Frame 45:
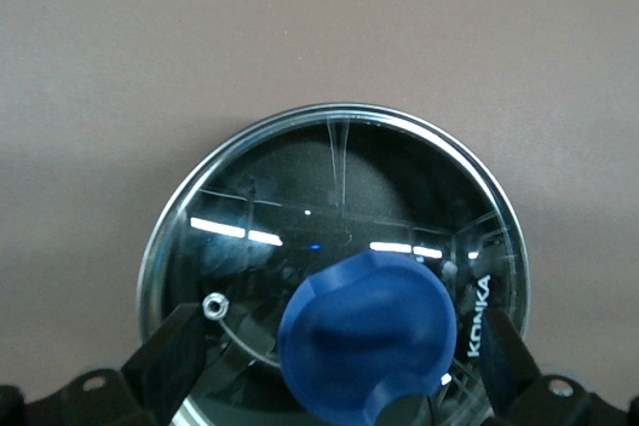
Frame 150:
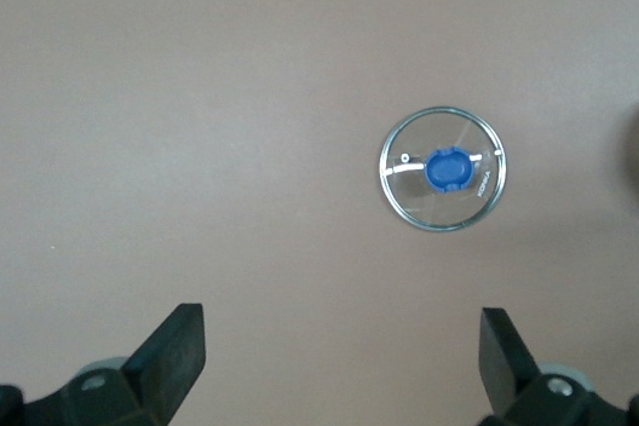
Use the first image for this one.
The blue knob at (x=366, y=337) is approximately 6.0 cm in width.
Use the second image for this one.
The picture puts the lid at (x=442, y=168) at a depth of 60.0 cm.
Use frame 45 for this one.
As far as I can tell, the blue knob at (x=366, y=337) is 15.4 cm from the camera.
